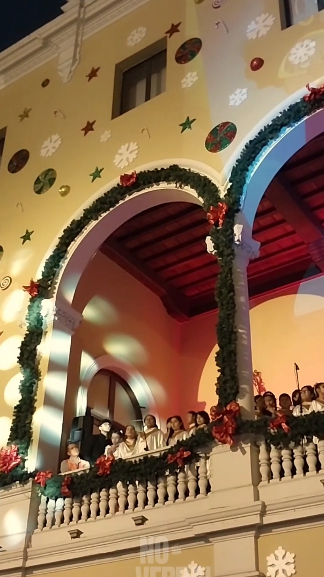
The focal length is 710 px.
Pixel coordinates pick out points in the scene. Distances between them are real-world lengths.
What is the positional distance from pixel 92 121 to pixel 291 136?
3.39 m

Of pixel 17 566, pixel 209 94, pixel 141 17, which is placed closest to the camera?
pixel 17 566

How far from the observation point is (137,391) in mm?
11388

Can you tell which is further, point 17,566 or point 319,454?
point 17,566

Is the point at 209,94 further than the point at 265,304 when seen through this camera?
No

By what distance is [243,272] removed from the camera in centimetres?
769

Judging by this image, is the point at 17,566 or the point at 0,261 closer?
the point at 17,566

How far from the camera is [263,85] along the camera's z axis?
8415mm

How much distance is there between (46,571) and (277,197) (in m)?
5.80

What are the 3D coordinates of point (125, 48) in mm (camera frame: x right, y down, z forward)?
(-533, -3487, 10490)

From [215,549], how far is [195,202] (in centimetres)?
394

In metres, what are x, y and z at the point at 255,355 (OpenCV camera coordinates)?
(1.51, 1.08, 11.36)

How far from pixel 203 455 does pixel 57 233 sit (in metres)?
3.97

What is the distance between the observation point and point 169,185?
28.0 ft

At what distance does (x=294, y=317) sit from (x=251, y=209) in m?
3.82

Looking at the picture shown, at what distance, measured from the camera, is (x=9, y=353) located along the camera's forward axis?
29.6 feet

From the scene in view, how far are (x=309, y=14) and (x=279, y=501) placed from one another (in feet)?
19.2

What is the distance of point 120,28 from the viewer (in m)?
10.8

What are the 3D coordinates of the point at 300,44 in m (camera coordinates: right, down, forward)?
(1.61, -2.82, 8.35)

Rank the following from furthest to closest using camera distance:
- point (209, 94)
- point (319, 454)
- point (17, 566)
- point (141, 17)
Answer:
1. point (141, 17)
2. point (209, 94)
3. point (17, 566)
4. point (319, 454)

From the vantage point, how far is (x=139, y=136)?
9336mm

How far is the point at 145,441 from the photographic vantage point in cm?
791

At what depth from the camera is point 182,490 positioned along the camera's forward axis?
6730mm
